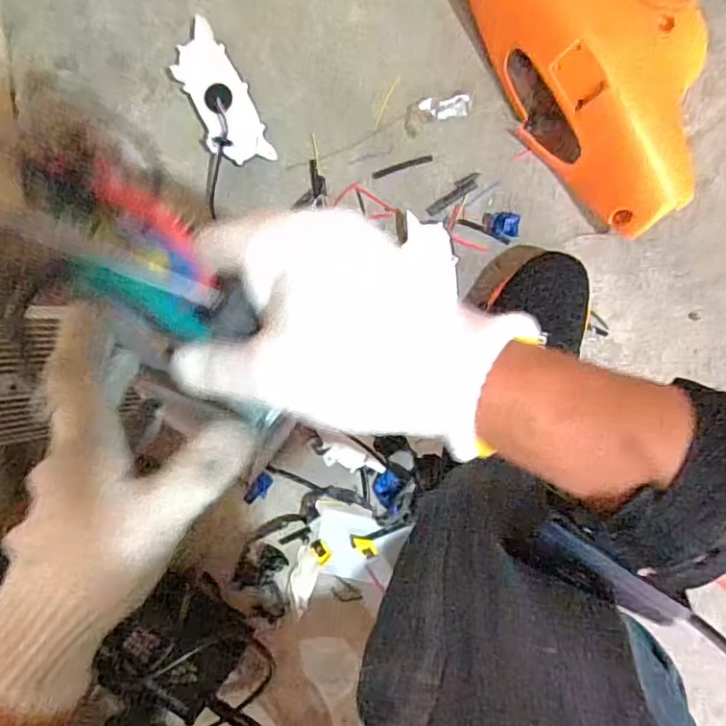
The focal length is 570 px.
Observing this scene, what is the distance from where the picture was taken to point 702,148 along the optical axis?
567 mm

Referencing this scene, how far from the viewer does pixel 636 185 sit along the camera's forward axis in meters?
0.52

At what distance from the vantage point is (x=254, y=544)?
65.7cm

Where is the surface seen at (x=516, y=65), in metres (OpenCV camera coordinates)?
(0.147, -0.285, 0.549)

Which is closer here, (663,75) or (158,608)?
(663,75)

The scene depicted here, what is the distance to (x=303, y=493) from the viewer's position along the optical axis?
2.121 ft

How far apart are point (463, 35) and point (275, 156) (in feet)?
0.73

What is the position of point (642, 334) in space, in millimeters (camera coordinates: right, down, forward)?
(291, -29, 595)

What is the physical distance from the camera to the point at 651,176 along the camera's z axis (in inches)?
19.85

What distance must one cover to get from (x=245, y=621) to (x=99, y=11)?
678 millimetres

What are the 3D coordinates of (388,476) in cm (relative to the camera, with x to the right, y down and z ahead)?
(2.8, 12.5, 62.8)

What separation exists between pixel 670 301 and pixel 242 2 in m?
0.54

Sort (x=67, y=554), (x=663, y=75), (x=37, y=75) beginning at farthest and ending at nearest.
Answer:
(x=37, y=75), (x=663, y=75), (x=67, y=554)

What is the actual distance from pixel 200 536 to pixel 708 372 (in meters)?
0.58

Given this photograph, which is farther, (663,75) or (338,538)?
(338,538)

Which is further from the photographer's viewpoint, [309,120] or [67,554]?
[309,120]

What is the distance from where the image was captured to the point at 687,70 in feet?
1.78

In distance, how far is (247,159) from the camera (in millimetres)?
594

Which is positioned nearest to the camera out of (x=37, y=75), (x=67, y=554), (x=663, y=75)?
(x=67, y=554)

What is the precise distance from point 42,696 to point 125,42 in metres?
0.60

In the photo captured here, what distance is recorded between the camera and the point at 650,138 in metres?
0.50

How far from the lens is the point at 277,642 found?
0.65 metres

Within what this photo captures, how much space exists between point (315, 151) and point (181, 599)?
517mm
